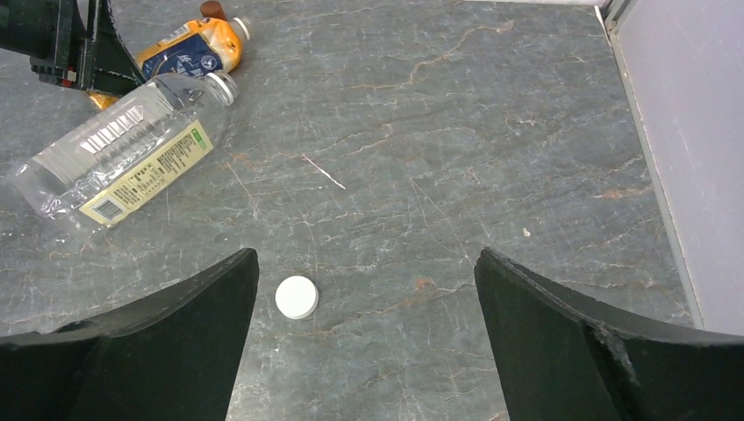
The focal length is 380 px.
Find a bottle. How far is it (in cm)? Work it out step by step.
Pixel: (89, 180)
Edge pixels: (39, 213), (235, 85)
Size in pixels = √((235 − 39)² + (213 − 85)²) = 234 px
Actual size ≈ 23.2 cm
Depth = focal length × actual size ÷ size in pixels = 380 × 23.2 ÷ 234 = 37.7 cm
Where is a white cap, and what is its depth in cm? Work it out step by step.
Pixel: (296, 291)
Edge pixels: (275, 297), (318, 297)
Size in pixels = 318 − 275 = 43 px
Actual size ≈ 4.0 cm
Depth = focal length × actual size ÷ size in pixels = 380 × 4.0 ÷ 43 = 35.3 cm
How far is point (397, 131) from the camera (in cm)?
45.7
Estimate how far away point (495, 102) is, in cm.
47.4
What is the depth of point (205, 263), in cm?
38.8
